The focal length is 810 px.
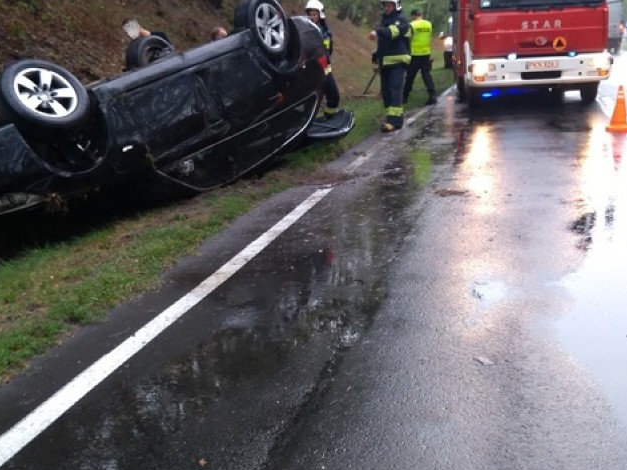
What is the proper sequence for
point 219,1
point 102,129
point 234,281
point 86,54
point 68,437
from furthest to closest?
point 219,1
point 86,54
point 102,129
point 234,281
point 68,437

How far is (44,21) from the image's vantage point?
13363 millimetres

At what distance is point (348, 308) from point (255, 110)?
4215mm

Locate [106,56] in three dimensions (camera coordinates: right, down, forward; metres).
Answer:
(-3.56, -3.07, 13.83)

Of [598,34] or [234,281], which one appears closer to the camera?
[234,281]

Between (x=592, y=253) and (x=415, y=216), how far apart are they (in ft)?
6.11

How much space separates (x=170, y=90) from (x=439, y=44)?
42.6 meters

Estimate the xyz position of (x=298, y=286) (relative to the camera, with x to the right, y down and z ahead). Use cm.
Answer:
(-11, 37, 575)

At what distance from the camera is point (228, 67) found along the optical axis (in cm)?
860

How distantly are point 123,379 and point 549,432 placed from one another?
2.21 m

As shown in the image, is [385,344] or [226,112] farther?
[226,112]

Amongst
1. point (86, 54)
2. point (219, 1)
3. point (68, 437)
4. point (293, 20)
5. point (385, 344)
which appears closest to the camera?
point (68, 437)

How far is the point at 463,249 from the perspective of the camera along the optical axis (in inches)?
252

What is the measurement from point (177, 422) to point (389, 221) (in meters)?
3.98

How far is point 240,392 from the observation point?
4113 mm

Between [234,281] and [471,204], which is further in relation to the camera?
[471,204]

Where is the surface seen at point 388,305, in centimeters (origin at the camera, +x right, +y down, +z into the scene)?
(49, 46, 525)

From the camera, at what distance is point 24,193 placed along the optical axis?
673 cm

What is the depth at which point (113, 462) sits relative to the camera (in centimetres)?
350

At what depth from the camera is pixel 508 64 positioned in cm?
1403

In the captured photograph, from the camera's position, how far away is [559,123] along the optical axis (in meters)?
13.3

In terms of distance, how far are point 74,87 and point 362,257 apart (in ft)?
9.85

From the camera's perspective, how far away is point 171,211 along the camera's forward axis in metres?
8.31
